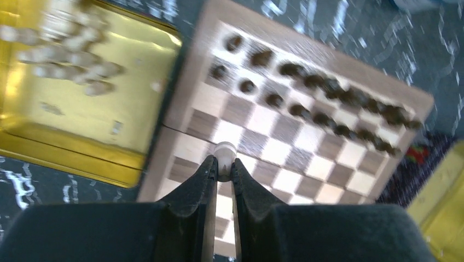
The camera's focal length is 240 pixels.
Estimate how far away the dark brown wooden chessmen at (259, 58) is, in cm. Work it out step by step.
Real span ≈ 2.1 cm
Edges: (251, 58), (271, 58)
Span in the image = 271 - 251 = 20 px
Distance = focal length * real span / span in the image = 240 * 2.1 / 20 = 25.2 cm
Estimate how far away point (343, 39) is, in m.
0.28
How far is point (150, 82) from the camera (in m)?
0.26
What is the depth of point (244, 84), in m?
0.25
